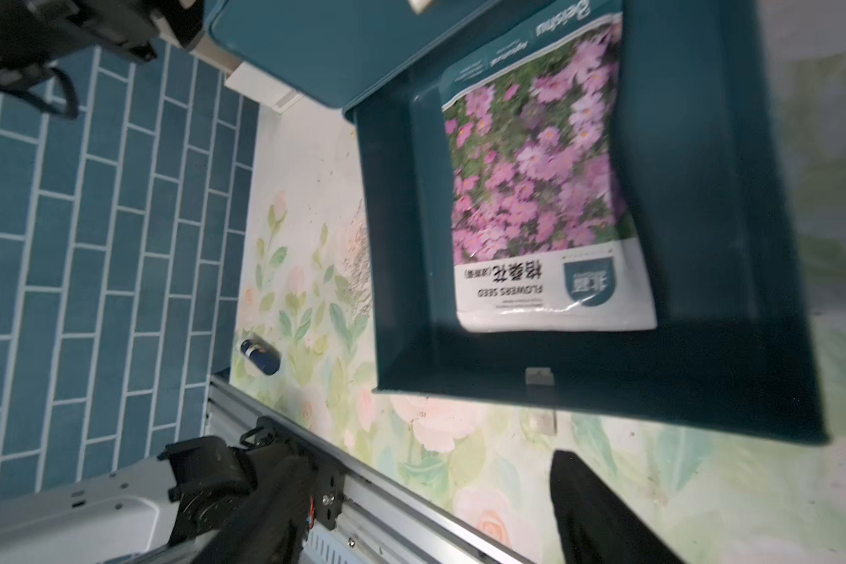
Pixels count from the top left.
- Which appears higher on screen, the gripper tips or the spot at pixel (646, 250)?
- The spot at pixel (646, 250) is higher in the picture.
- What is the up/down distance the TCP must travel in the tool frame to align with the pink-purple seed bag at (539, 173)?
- 5.1 centimeters up.
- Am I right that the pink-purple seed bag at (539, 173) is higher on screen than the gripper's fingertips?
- Yes.
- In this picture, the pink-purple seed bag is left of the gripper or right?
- Looks like right.
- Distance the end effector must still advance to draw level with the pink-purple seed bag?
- 13.0 centimeters ahead.
